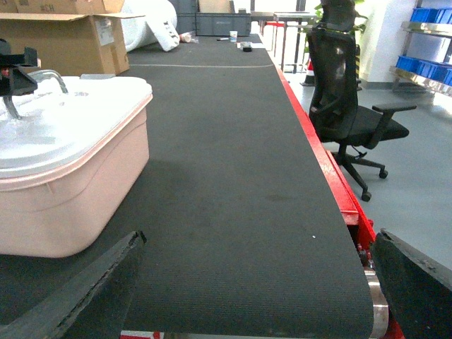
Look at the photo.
How far laterally do the gripper fingers have to travel to be aligned with the box @ 70,205 (centimetres)? Answer: Left: 19.1 cm.
What's the approach-axis offset to the box @ 70,205 from the fingertips (centimetres)? Answer: Around 18.0 cm.
